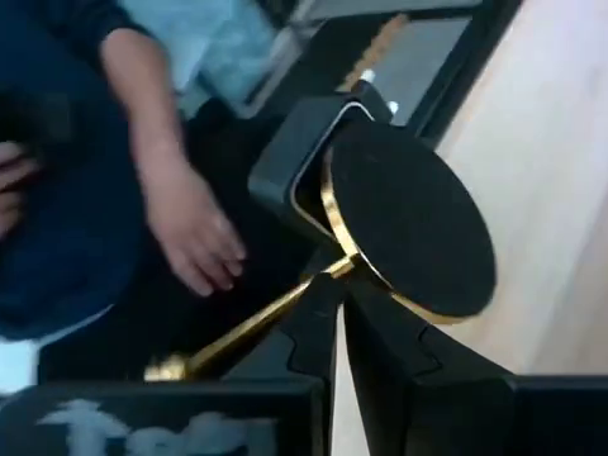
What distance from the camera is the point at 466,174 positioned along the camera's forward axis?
15.3 cm

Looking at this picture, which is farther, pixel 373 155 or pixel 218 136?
pixel 218 136

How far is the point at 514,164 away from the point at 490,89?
0.040m

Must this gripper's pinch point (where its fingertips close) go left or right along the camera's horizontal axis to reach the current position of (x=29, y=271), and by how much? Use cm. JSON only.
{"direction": "left", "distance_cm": 31.9}

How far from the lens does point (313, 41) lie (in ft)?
6.372

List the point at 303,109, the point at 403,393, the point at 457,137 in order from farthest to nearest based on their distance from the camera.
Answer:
the point at 457,137 → the point at 303,109 → the point at 403,393

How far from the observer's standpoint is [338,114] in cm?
13.3

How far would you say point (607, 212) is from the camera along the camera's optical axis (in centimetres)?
12.0

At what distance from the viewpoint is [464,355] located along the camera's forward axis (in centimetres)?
6.4

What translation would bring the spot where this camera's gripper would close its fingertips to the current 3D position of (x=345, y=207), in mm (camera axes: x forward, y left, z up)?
(6, 0, 24)

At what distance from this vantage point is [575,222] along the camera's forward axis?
0.124 meters

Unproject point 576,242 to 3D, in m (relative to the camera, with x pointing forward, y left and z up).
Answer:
(0.121, -0.081, -0.004)

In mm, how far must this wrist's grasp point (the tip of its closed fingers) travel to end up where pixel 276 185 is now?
43

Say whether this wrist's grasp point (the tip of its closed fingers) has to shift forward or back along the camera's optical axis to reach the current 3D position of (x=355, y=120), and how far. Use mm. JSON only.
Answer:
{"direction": "forward", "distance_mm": 26}

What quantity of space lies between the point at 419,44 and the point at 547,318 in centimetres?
156.9

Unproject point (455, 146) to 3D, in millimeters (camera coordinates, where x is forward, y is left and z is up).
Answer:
(162, -60, 32)

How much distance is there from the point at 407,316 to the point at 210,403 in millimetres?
53

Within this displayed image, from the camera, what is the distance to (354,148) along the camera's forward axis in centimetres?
12.8

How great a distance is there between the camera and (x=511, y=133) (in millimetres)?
150

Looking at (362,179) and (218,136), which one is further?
(218,136)

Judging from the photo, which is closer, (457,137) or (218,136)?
(457,137)

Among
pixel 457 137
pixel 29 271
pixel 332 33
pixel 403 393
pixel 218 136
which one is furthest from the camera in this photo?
pixel 332 33

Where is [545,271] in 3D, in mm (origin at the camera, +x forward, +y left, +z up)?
(122, -72, -13)

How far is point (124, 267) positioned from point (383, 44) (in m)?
1.434

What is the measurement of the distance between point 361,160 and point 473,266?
4.7 cm

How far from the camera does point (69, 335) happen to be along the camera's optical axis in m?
0.516

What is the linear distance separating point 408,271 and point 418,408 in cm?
5.8
